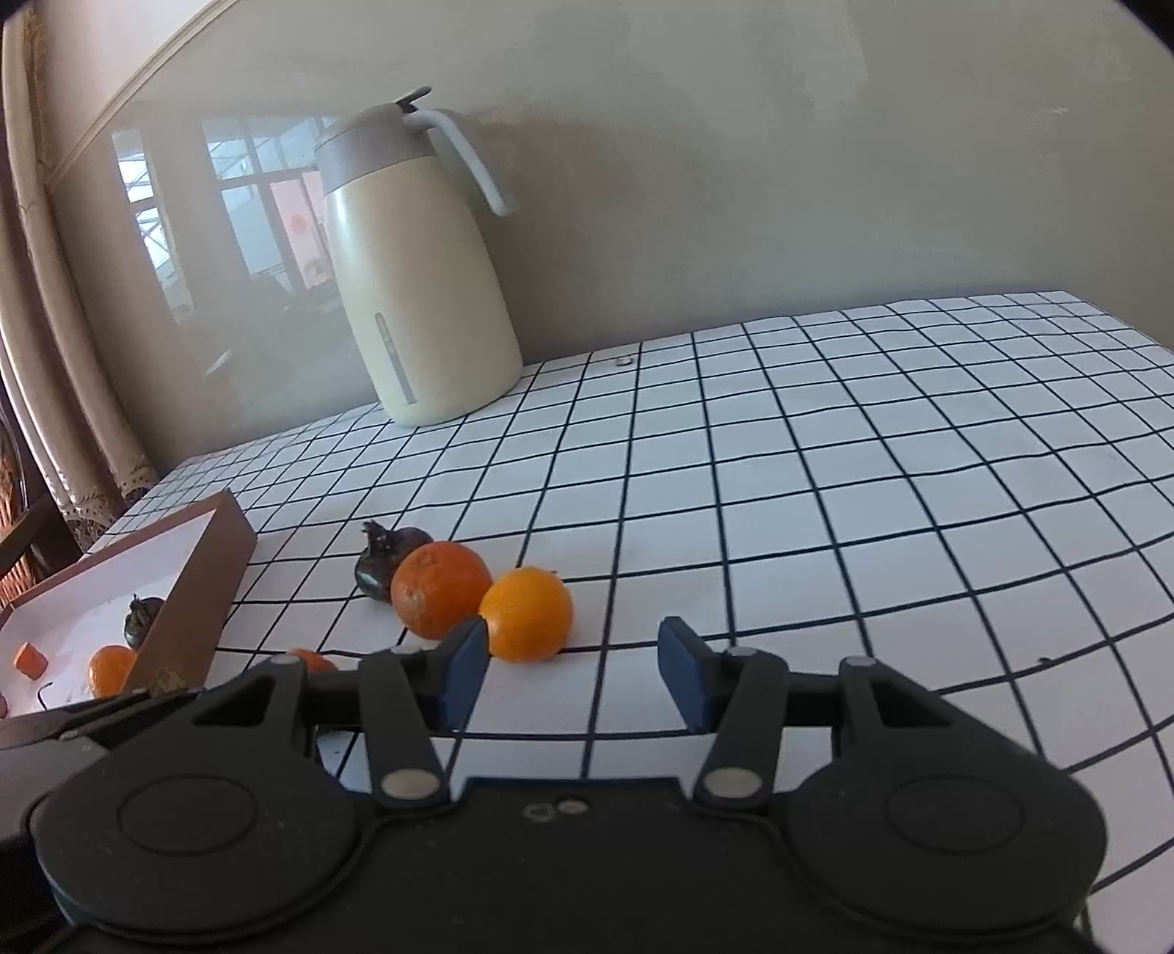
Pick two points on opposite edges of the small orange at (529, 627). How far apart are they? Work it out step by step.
Real span ≈ 3.4 cm
Opposite edges: (518, 568), (536, 661)
Apparent span = √((536 - 518)² + (661 - 568)²) = 95 px
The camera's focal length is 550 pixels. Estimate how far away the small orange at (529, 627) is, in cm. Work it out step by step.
Depth = focal length · real span / apparent span = 550 · 3.4 / 95 = 19.7 cm
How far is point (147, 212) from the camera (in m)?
0.474
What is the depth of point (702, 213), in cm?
43.0
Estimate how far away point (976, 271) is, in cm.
39.9
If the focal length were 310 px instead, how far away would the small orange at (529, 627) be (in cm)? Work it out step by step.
Depth = focal length · real span / apparent span = 310 · 3.4 / 95 = 11.1 cm
